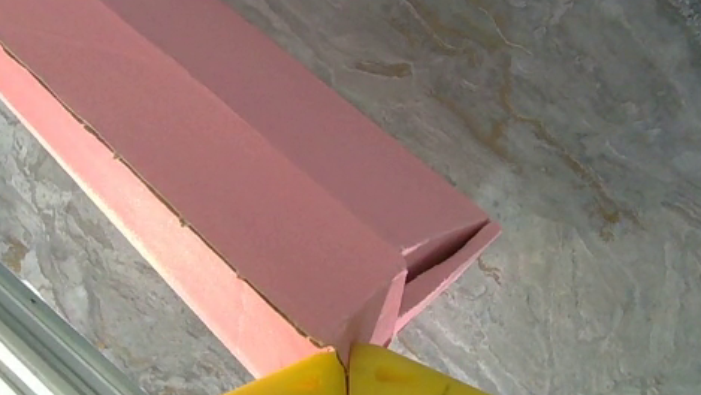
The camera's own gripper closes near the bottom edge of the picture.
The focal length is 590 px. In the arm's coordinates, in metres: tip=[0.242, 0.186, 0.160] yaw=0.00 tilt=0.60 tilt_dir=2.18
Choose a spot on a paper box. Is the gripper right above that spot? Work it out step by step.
Paper box: at (189, 144)
Going straight down, the gripper lands at: (479, 260)
Error right in the picture ≈ -0.028 m
Error up in the picture ≈ 0.039 m
Picture right, in the arm's axes = (cos(yaw), sin(yaw)) = (cos(0.00), sin(0.00)) = (1.000, 0.000)
Picture up, in the arm's axes = (-sin(yaw), cos(yaw)) = (0.000, 1.000)
Move = error right * picture right + error up * picture up = -0.028 * (1.000, 0.000) + 0.039 * (0.000, 1.000) = (-0.028, 0.039) m
Target = tip + move = (0.242, 0.186) + (-0.028, 0.039) = (0.214, 0.225) m
Length of the move = sqrt((-0.028)^2 + 0.039^2) = 0.048 m
Lined up (within 0.02 m)? 0.048 >= 0.02, so no
